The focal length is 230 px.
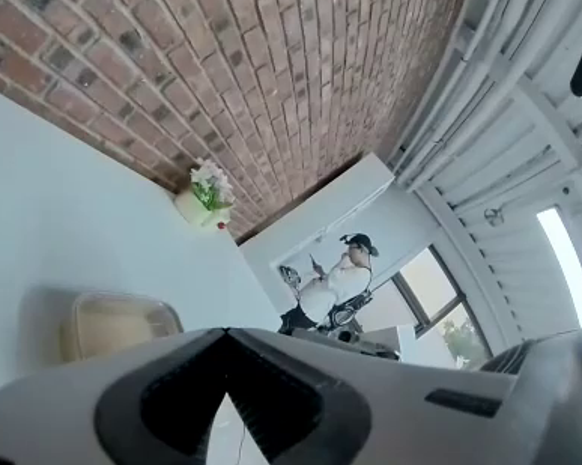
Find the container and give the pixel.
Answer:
[116, 324]

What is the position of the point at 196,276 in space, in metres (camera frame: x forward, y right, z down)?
(0.522, -0.229, 0.112)

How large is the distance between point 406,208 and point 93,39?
2.996 meters

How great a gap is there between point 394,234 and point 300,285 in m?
1.375

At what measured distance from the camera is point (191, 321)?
39.8 centimetres

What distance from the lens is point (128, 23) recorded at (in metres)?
0.223

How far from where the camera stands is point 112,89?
0.973ft

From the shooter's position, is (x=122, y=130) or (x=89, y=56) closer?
(x=89, y=56)

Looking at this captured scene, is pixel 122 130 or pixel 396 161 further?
pixel 396 161

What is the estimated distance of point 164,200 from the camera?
576mm

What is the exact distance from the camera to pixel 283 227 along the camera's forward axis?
5.240 ft

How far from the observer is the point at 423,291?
278.5 cm

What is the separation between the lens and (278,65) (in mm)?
539

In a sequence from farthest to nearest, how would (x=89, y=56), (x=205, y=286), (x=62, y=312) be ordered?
(x=205, y=286) → (x=89, y=56) → (x=62, y=312)

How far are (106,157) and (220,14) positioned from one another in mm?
398

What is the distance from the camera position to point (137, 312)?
0.735 ft

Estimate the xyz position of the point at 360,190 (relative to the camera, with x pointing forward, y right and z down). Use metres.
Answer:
(1.609, 0.491, -0.289)

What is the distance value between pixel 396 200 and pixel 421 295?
3.987ft
